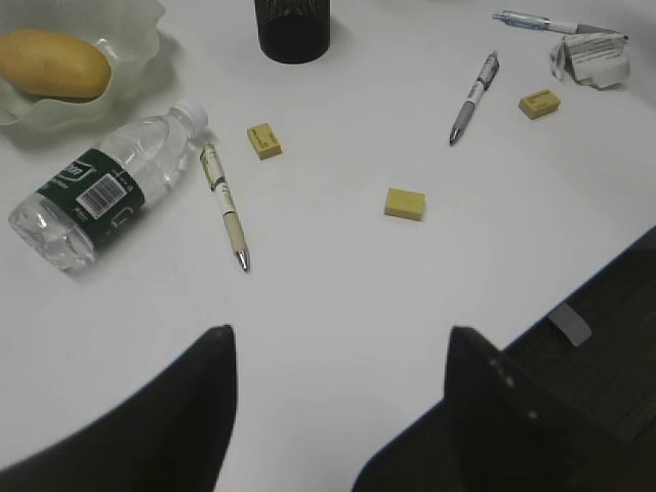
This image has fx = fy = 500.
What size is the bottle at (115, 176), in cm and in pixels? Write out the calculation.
Physical span ≈ 17.4 cm
Endpoints: (37, 251), (194, 102)
Apparent span = √((194 − 37)² + (251 − 102)²) = 216 px
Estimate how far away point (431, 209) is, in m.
0.42
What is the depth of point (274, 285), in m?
0.38
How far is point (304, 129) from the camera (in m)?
0.48
